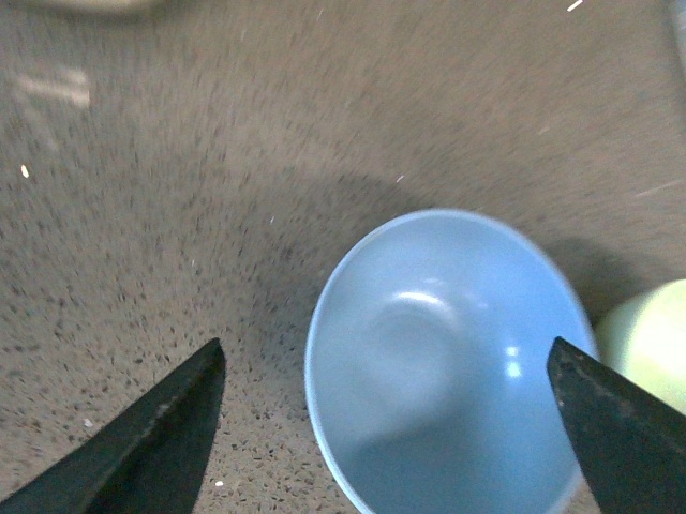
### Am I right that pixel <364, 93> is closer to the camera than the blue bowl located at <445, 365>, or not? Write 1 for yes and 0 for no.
0

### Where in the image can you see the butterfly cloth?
I'd need a view that shows the butterfly cloth, and this one doesn't.

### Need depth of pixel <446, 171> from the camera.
30.4 cm

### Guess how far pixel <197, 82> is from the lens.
26.7 cm

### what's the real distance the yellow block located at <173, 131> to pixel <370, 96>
I can't tell, because I don't see any yellow block.

